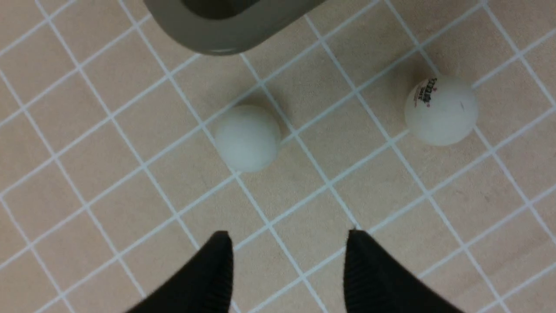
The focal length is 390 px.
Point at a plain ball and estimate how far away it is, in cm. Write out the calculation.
Pixel: (247, 138)
Edge pixels: (227, 111), (268, 164)
Size in pixels = √((268 - 227)² + (164 - 111)²) = 67 px
Physical size ≈ 3.9 cm
Depth = focal length · physical size / size in pixels = 390 · 3.9 / 67 = 22.7 cm
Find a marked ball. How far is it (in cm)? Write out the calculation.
Pixel: (441, 111)
Edge pixels: (441, 76), (441, 145)
Size in pixels = 145 - 76 = 69 px
Physical size ≈ 3.8 cm
Depth = focal length · physical size / size in pixels = 390 · 3.8 / 69 = 21.5 cm
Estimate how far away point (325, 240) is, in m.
0.251
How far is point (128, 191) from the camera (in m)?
0.259
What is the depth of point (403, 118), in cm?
24.9
